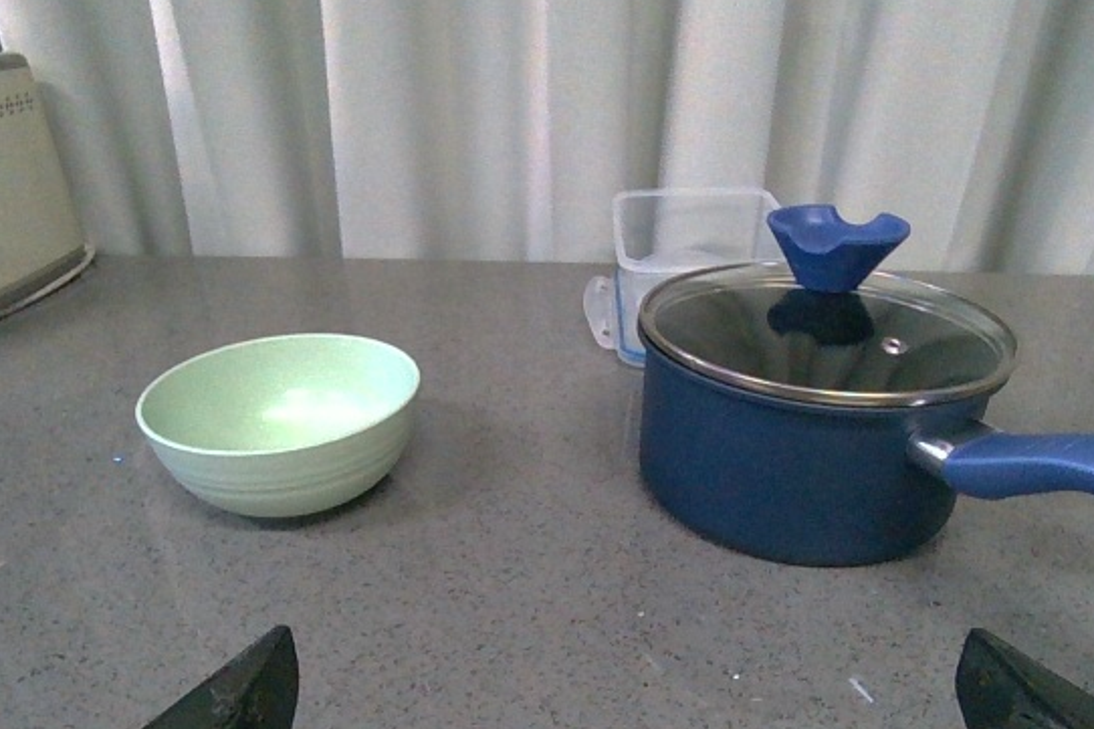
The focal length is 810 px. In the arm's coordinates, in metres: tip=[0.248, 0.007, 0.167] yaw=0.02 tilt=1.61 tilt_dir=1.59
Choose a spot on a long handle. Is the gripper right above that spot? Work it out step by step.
Long handle: at (986, 463)
Spot straight below the gripper: below the picture
Offset right in the picture ≈ 0.153 m
Offset up in the picture ≈ 0.185 m
Picture right, in the arm's axes = (cos(yaw), sin(yaw)) = (cos(0.02), sin(0.02)) = (1.000, 0.020)
Picture up, in the arm's axes = (-sin(yaw), cos(yaw)) = (-0.020, 1.000)
Move = offset right · picture right + offset up · picture up = 0.153 · (1.000, 0.020) + 0.185 · (-0.020, 1.000) = (0.149, 0.188) m
New position = tip + move = (0.248, 0.007) + (0.149, 0.188) = (0.397, 0.195) m
Distance to move = √(0.149² + 0.188²) = 0.240 m
Lined up (within 0.02 m)? 0.240 ≥ 0.02, so no
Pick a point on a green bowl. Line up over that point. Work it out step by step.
Green bowl: at (269, 427)
Spot straight below the gripper: below the picture
Offset right in the picture ≈ -0.166 m
Offset up in the picture ≈ 0.326 m
Picture right, in the arm's axes = (cos(yaw), sin(yaw)) = (cos(0.02), sin(0.02)) = (1.000, 0.020)
Picture up, in the arm's axes = (-sin(yaw), cos(yaw)) = (-0.020, 1.000)
Move = offset right · picture right + offset up · picture up = -0.166 · (1.000, 0.020) + 0.326 · (-0.020, 1.000) = (-0.173, 0.323) m
New position = tip + move = (0.248, 0.007) + (-0.173, 0.323) = (0.075, 0.330) m
Distance to move = √((-0.173)² + 0.323²) = 0.366 m
Lined up already (within 0.02 m)? 0.366 ≥ 0.02, so no
